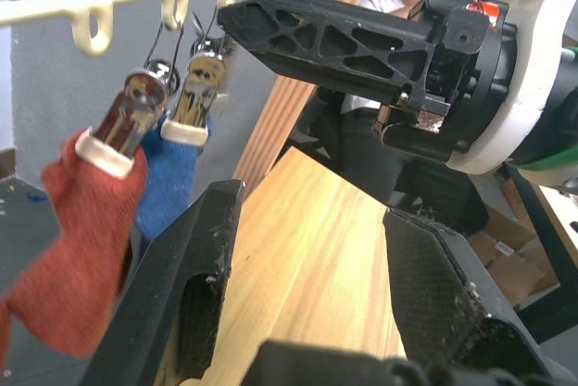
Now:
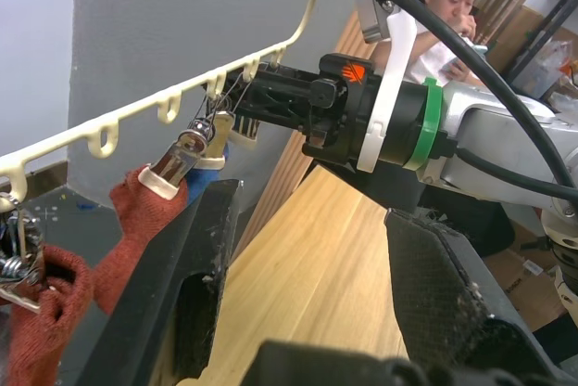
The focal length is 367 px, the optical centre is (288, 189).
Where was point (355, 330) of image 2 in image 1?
[337, 328]
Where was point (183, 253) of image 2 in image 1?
on the gripper
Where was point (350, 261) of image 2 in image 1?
[330, 250]
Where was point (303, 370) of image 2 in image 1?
on the gripper
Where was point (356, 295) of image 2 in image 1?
[337, 288]
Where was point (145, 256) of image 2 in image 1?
on the gripper
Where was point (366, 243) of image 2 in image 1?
[346, 230]
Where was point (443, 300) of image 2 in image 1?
on the gripper
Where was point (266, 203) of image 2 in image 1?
hidden
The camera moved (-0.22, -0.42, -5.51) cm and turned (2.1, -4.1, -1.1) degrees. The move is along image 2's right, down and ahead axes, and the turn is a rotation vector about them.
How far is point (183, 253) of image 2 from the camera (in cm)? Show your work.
In image 1: it moves with the camera, so can't triangulate
Depth: about 6.7 cm
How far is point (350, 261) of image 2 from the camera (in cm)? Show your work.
In image 1: (330, 250)
Lens distortion: small
Without the rotation = (330, 250) rotated by (-2.1, 4.1, 1.1) degrees = (356, 266)
Parallax in x = 356 - 350 = 6 px, too small to triangulate
Depth: about 55.2 cm
